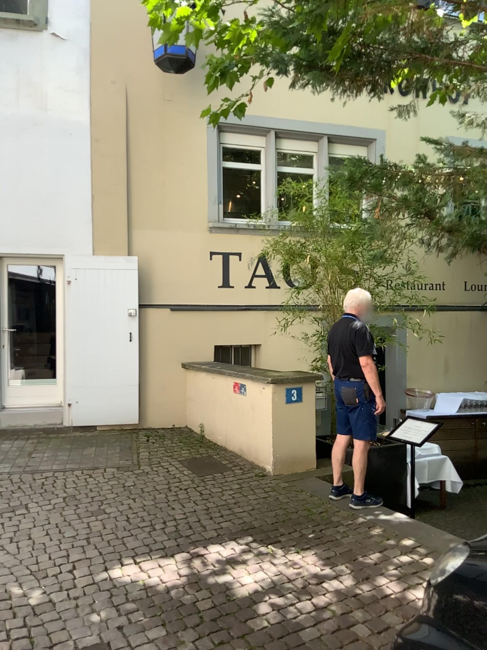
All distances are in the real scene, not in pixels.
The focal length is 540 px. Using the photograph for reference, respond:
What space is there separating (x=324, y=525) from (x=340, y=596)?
0.93m

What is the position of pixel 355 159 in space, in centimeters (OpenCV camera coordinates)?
(64, -94, 311)

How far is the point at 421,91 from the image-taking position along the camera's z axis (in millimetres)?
4070

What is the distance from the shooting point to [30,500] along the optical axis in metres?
4.45

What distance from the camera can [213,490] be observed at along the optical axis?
4.67 meters

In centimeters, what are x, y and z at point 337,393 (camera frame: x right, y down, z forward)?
(75, 57, 435)

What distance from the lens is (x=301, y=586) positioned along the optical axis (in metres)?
3.07

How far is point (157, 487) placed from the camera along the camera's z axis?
15.5 ft

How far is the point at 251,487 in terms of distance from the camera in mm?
4734

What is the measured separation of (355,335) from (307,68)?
216 centimetres

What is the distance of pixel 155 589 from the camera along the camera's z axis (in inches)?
122

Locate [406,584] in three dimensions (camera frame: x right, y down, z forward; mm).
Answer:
(920, 1486, 3070)

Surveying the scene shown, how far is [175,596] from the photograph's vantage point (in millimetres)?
3016

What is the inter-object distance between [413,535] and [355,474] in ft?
2.42

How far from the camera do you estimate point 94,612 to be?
2.88 m
